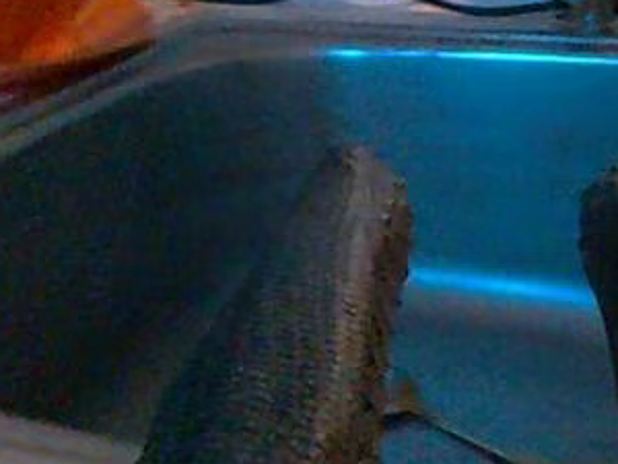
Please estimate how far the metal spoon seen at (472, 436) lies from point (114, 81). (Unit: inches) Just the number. 10.5
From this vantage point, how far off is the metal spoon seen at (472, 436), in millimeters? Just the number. 437
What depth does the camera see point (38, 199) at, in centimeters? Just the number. 39.4
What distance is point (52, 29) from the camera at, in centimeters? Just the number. 47.3
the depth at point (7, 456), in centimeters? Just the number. 18.2
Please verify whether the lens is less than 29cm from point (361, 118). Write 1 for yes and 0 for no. 0
